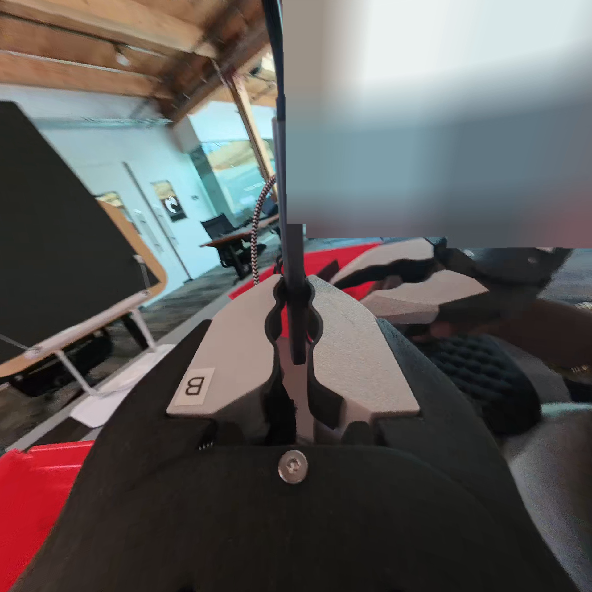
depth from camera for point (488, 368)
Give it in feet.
0.8ft.
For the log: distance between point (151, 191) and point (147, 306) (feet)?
7.3ft.
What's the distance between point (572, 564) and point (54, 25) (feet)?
16.6ft.
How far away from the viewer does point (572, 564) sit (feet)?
0.5ft.
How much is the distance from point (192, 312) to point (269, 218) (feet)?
5.2ft.
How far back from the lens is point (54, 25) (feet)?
9.2ft.
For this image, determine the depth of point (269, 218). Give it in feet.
9.7ft.
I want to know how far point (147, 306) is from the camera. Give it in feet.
15.0ft.
